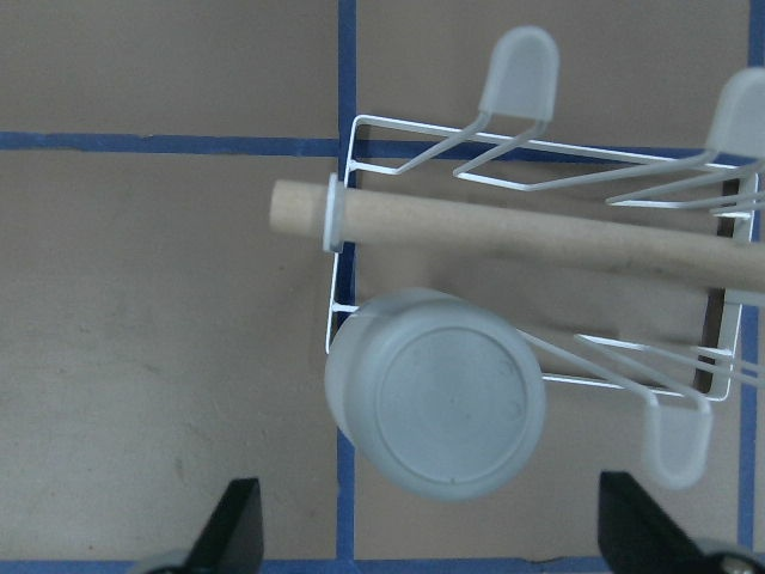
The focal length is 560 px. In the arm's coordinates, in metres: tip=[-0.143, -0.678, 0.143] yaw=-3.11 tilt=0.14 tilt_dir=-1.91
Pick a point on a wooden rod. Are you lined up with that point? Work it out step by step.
Wooden rod: pixel (378, 218)
Spot straight below the gripper: (425, 487)
Error right in the picture ~ -0.013 m
Error up in the picture ~ 0.074 m
Picture right, in the arm's axes = (cos(yaw), sin(yaw)) = (cos(-3.11), sin(-3.11)) = (-1.000, -0.032)
Picture up, in the arm's axes = (-sin(yaw), cos(yaw)) = (0.032, -1.000)
Move = error right * picture right + error up * picture up = -0.013 * (-1.000, -0.032) + 0.074 * (0.032, -1.000) = (0.015, -0.074) m
Goal = tip + move = (-0.143, -0.678) + (0.015, -0.074) = (-0.128, -0.752) m
Length of the move = sqrt(0.015**2 + (-0.074)**2) = 0.076 m
Lined up (within 0.02 m)? 0.076 >= 0.02, so no
